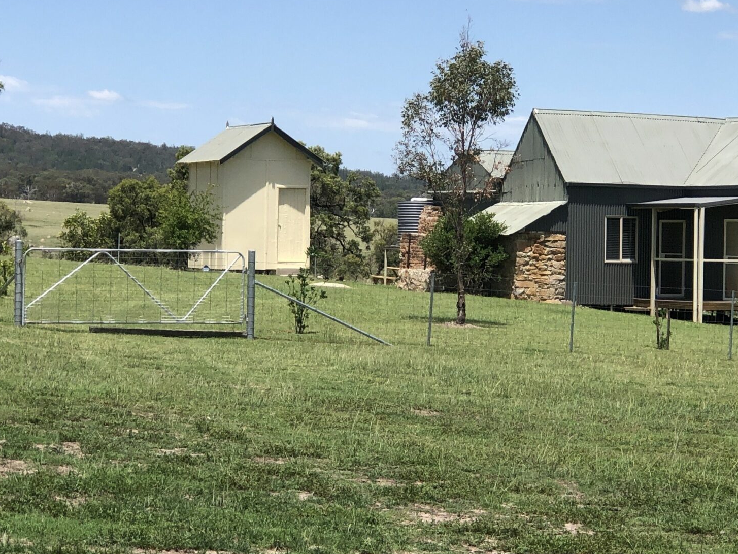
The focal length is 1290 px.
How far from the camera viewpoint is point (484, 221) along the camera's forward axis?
140 ft

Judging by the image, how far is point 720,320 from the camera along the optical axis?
41.3m

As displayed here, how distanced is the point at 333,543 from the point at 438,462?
10.9 ft

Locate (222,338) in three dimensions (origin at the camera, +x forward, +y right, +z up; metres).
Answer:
(24.36, -2.75, -1.16)

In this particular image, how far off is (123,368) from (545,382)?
20.4 feet

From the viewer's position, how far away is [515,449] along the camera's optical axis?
13613 mm

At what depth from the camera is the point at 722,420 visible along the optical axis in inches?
652

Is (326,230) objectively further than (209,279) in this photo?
Yes

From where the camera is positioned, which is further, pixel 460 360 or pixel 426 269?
pixel 426 269

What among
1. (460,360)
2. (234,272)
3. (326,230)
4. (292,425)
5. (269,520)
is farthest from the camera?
(326,230)

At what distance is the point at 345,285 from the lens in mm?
42973

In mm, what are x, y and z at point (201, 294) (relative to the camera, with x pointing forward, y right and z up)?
(28821, -3710, -392)

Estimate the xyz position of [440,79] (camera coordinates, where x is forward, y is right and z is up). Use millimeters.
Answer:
(31984, 1790, 4914)

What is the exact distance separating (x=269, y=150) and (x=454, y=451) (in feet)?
119

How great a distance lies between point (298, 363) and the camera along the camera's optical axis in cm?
2044

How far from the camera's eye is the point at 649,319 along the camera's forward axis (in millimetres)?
38181

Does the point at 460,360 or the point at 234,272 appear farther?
the point at 234,272

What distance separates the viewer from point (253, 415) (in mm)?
14730

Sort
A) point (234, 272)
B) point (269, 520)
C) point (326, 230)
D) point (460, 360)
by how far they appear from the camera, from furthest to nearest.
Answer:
1. point (326, 230)
2. point (234, 272)
3. point (460, 360)
4. point (269, 520)

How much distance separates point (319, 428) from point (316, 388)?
3.35 meters

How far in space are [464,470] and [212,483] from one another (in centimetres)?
261

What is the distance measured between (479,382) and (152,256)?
2810cm

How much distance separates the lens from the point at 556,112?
1772 inches
